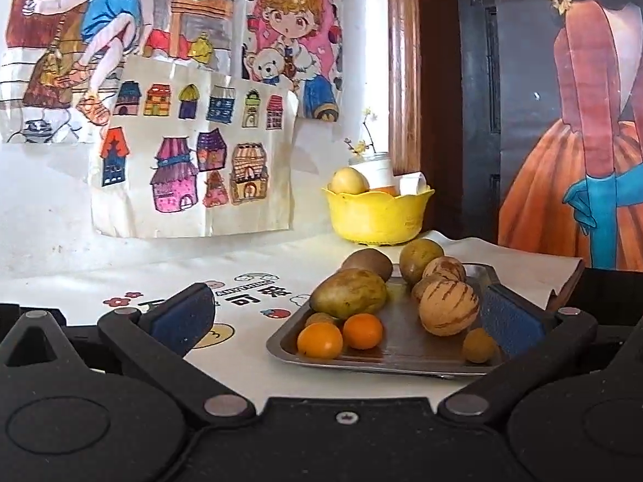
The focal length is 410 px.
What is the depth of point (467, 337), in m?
0.293
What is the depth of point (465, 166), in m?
1.004
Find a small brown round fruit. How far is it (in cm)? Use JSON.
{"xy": [448, 306], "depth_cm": 32.8}
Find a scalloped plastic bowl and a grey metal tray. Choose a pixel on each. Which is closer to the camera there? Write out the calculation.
Scalloped plastic bowl: pixel (371, 217), depth ≈ 69.7 cm
Grey metal tray: pixel (408, 348), depth ≈ 32.2 cm
Compare the depths: 32.2 < 69.7
Answer: grey metal tray
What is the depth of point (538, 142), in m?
0.894
